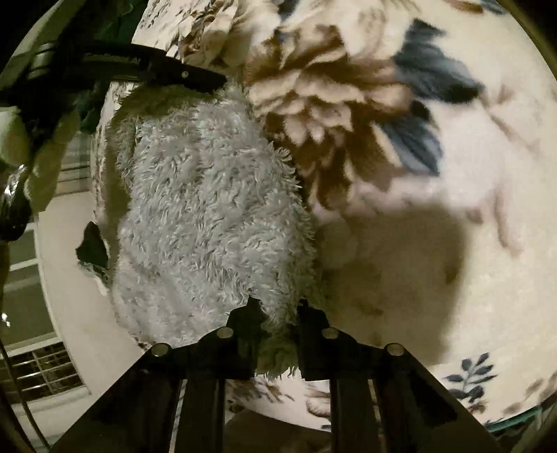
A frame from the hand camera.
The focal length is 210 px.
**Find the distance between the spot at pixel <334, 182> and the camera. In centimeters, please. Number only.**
12.3

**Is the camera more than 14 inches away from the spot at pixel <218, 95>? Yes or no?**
no

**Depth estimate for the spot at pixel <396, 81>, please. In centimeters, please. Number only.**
8.2

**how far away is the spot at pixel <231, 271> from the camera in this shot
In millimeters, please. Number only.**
131

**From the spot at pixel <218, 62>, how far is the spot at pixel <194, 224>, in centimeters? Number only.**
16.5

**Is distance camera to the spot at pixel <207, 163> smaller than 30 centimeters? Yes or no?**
yes

